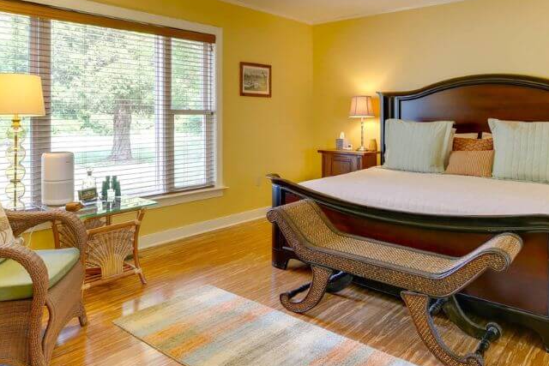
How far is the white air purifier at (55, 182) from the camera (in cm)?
295.5
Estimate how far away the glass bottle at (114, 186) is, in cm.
340.8
